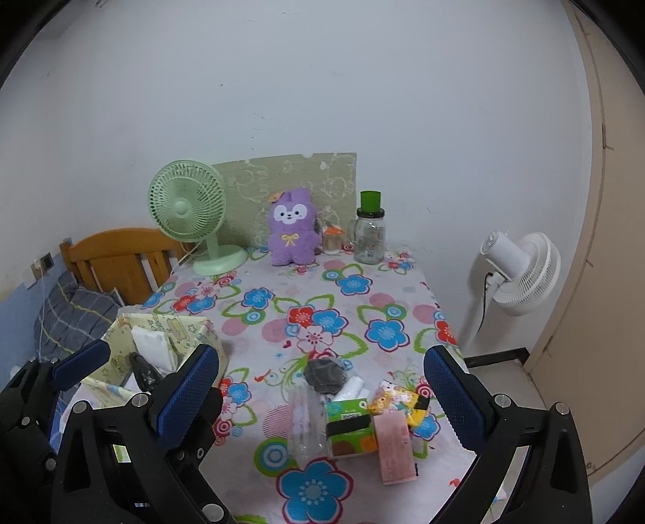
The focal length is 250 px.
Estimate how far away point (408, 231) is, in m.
0.745
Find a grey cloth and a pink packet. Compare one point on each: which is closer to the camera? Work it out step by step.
Grey cloth: pixel (325, 375), depth ≈ 31.2 cm
Pink packet: pixel (397, 466), depth ≈ 20.9 cm
Depths: 20.9 < 31.2
Closer: pink packet
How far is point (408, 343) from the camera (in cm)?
39.8
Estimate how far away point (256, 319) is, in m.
0.476
